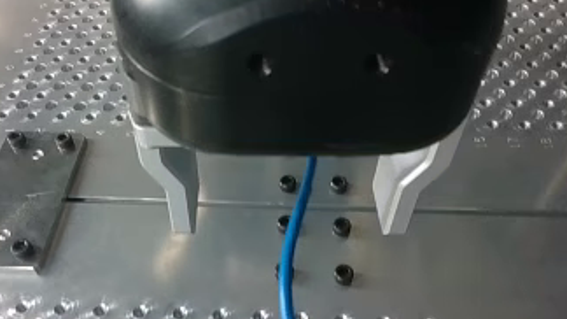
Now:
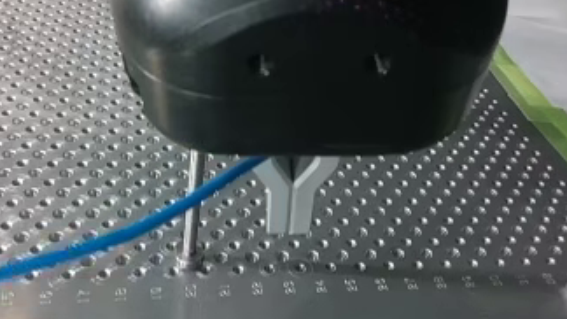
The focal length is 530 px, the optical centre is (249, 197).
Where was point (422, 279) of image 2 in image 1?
out of view
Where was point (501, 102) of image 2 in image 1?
out of view
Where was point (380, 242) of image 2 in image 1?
out of view
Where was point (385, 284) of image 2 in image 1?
out of view
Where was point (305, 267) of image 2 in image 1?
out of view
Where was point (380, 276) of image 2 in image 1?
out of view
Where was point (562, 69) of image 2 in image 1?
out of view
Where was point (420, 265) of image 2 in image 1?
out of view
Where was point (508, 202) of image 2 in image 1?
out of view
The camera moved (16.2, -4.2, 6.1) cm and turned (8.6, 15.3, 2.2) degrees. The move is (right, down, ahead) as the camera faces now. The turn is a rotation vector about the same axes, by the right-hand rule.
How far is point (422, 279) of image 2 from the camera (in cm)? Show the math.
Same point in image 1: out of view, so can't triangulate
Depth by eye ≈ 34.1 cm
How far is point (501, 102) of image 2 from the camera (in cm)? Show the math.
Same point in image 1: out of view, so can't triangulate
Depth by eye ≈ 52.7 cm
